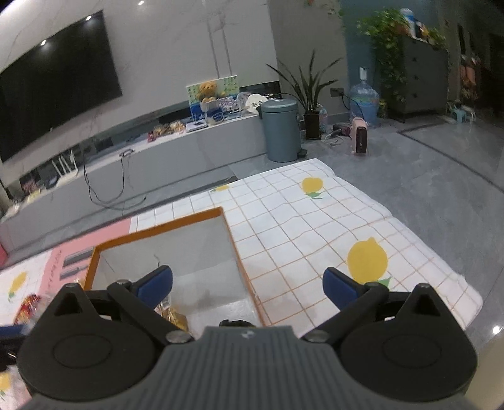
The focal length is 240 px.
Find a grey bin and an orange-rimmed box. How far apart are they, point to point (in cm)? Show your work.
Grey bin: at (279, 114), depth ≈ 136.5 cm
Orange-rimmed box: at (212, 289), depth ≈ 35.4 cm
Gap across the image ≈ 76.3 cm
Depth gap = 136.5 - 35.4 = 101.1 cm
Distance = √(gap across the image² + depth gap²) = √(76.3² + 101.1²) = 126.7 cm
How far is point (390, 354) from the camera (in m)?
0.044
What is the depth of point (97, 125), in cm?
137.5
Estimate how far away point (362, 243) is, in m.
0.374
